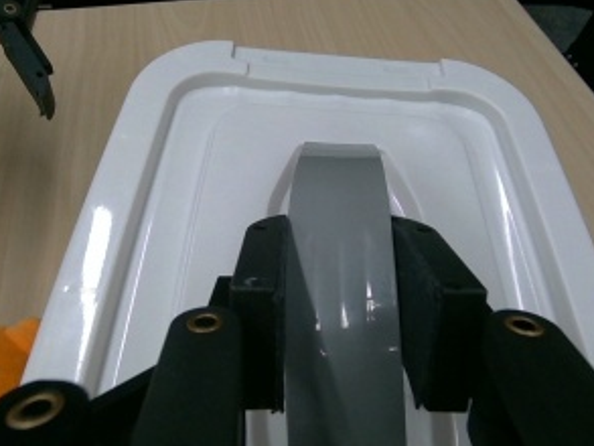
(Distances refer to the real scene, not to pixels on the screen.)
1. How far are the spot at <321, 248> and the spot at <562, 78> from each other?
435 mm
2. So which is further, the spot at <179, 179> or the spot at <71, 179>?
The spot at <71, 179>
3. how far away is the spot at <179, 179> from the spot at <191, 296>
52 mm
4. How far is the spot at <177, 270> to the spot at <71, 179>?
216 mm
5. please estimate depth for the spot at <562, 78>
419 mm
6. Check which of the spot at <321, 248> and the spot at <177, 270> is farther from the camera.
The spot at <177, 270>
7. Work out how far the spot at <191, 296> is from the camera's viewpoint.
147 mm
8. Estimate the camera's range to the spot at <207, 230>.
166 mm
